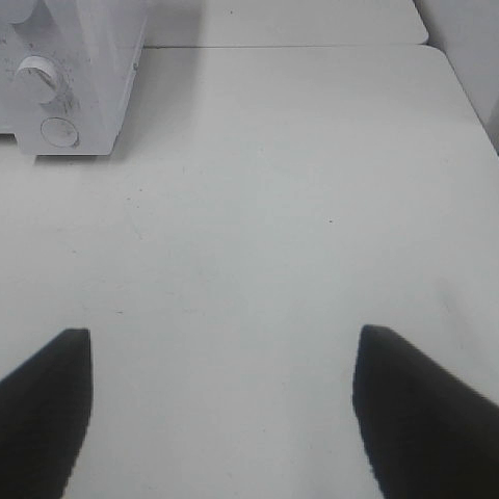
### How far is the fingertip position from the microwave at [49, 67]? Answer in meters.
0.402

